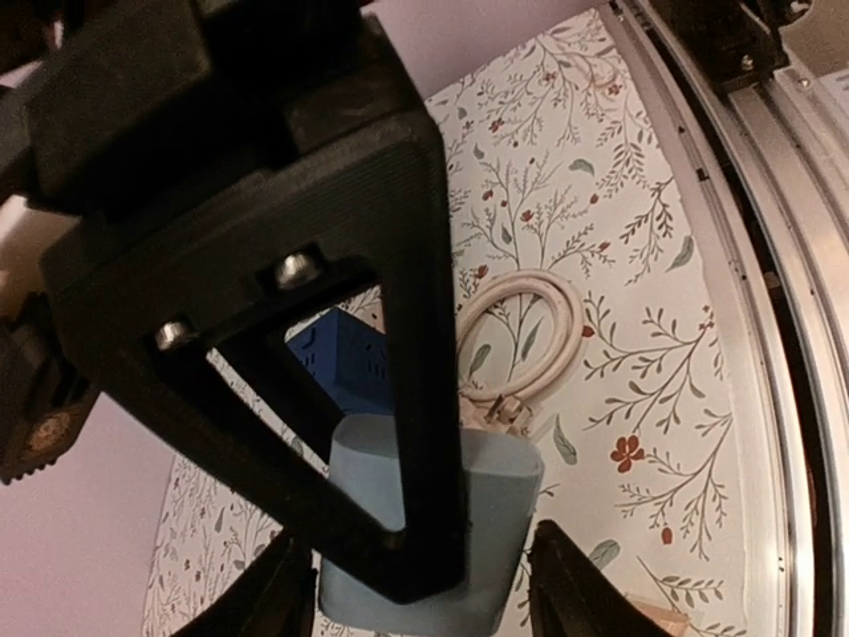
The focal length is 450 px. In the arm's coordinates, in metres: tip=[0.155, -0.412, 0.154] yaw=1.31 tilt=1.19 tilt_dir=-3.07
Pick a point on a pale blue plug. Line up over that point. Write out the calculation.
Pale blue plug: pixel (498, 519)
Spot straight below the gripper: (421, 546)
Offset right in the picture ~ 0.024 m
Offset up in the picture ~ 0.001 m
Picture right, in the arm's axes = (cos(yaw), sin(yaw)) = (cos(1.31), sin(1.31)) = (0.258, 0.966)
Picture up, in the arm's axes = (-sin(yaw), cos(yaw)) = (-0.966, 0.258)
Move = offset right * picture right + offset up * picture up = 0.024 * (0.258, 0.966) + 0.001 * (-0.966, 0.258) = (0.005, 0.023) m
Goal = tip + move = (0.155, -0.412) + (0.005, 0.023) = (0.160, -0.389) m
Distance to move = sqrt(0.005**2 + 0.023**2) = 0.024 m
Lined up before the move (within 0.02 m)? 0.024 >= 0.02, so no
